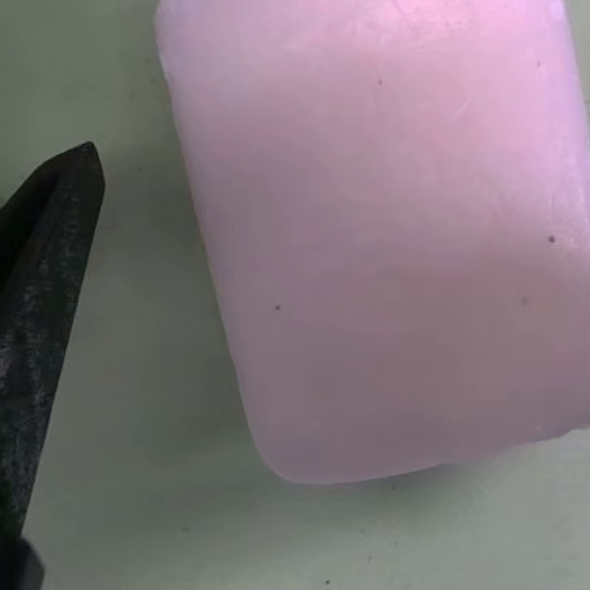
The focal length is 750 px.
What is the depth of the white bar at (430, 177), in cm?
10.9
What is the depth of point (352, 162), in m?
0.107
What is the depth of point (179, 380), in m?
0.140
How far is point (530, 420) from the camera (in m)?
0.111
